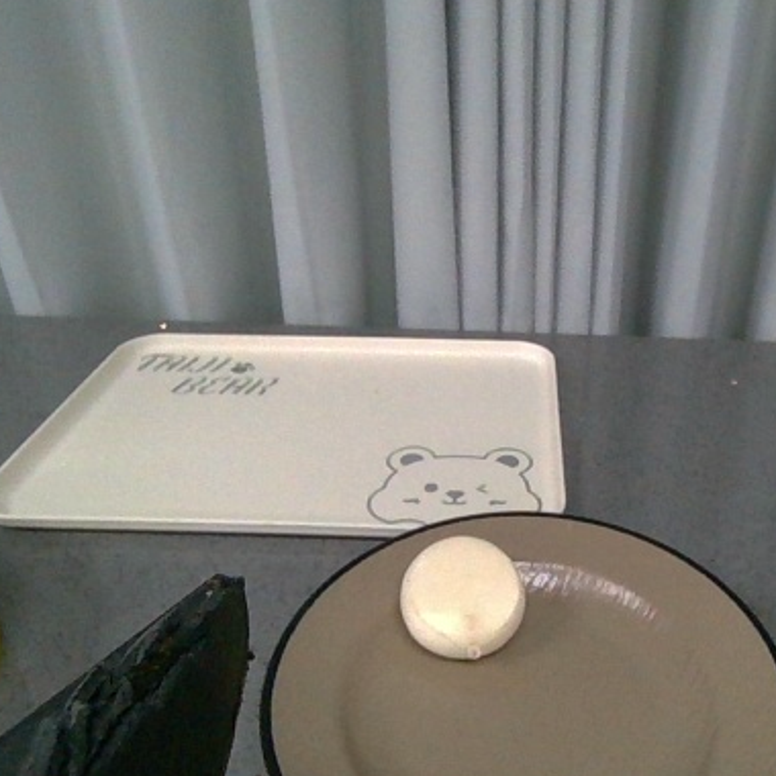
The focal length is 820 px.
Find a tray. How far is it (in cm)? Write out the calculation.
Pixel: (321, 435)
Opposite edges: (37, 429), (559, 440)
Size in the image = sqrt((559 - 37)**2 + (440 - 429)**2) = 522 px
True size ~ 37.8 cm
Distance from the camera = focal length * true size / size in the image = 820 * 37.8 / 522 = 59.4 cm
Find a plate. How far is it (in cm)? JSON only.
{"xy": [611, 758], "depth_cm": 34.5}
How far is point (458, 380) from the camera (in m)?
0.675
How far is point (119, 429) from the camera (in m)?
0.605
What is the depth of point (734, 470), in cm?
56.3
